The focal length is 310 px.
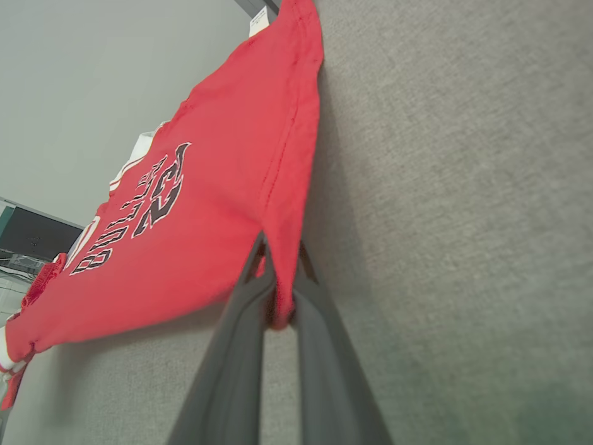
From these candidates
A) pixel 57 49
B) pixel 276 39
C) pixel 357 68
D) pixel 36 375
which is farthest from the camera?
pixel 57 49

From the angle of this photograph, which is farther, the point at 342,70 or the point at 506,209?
the point at 342,70

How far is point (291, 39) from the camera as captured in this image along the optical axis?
8.52 inches

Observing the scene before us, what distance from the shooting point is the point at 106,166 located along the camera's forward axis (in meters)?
0.86

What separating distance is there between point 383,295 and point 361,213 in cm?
3.6

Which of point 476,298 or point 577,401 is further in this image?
point 476,298

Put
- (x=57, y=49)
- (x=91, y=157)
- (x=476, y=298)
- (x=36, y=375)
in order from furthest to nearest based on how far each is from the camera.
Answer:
(x=91, y=157) > (x=57, y=49) > (x=36, y=375) > (x=476, y=298)

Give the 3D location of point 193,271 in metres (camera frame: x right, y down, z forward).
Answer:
(-0.054, 0.026, 0.160)

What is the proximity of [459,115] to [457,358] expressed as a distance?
87 mm

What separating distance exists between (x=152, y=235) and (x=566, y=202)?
21.2 cm

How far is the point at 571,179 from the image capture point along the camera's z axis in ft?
0.29

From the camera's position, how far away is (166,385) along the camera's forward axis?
17.9cm

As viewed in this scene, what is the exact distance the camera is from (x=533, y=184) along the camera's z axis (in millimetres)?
96

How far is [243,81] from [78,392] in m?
0.30

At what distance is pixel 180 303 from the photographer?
0.16m

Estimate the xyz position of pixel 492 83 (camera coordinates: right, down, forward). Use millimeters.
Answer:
(73, -52, 115)

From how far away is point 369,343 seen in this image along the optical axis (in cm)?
11.1

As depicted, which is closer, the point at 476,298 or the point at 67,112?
the point at 476,298

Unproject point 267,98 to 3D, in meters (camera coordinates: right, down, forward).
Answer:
(-0.019, -0.079, 0.196)

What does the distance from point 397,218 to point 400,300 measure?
3.1 centimetres

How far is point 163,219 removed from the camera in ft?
0.69

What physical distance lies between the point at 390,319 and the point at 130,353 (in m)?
0.20

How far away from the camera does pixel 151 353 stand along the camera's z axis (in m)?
0.20
